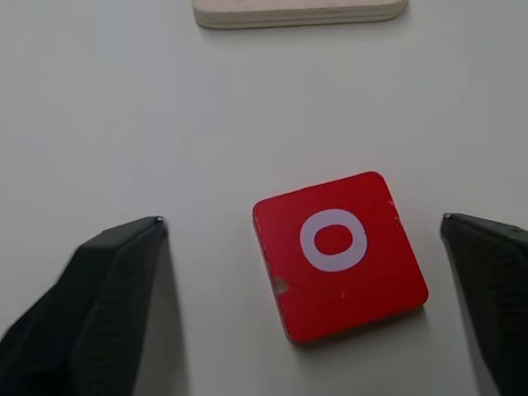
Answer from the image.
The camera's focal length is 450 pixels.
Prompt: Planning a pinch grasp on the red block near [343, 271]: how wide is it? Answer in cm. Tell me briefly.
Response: In reality, the red block near [343, 271] is 3.0 centimetres wide.

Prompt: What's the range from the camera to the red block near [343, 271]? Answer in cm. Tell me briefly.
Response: The red block near [343, 271] lies at roughly 9.3 centimetres from the camera.

